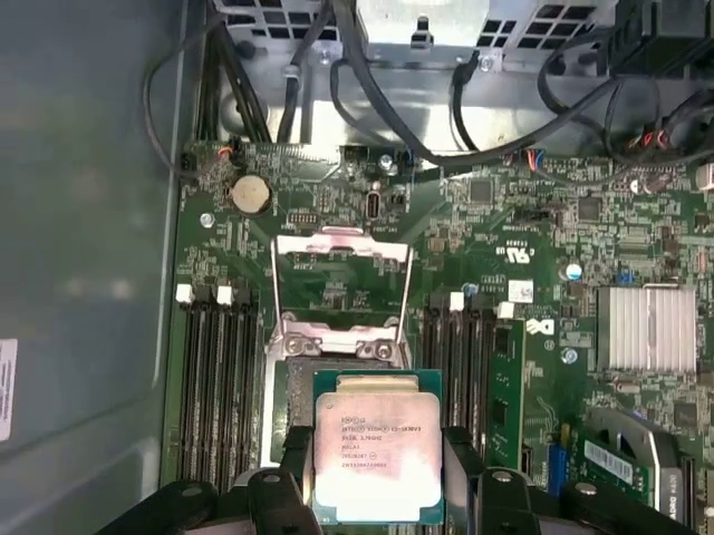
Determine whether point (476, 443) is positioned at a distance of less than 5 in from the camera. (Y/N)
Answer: N.
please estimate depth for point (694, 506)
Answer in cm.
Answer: Around 21.5 cm.
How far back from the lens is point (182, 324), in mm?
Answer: Around 232 mm.
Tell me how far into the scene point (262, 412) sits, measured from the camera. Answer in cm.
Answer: Around 23.0 cm.
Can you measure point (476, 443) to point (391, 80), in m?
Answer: Around 0.205 m.
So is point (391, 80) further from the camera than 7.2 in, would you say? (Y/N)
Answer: Y.
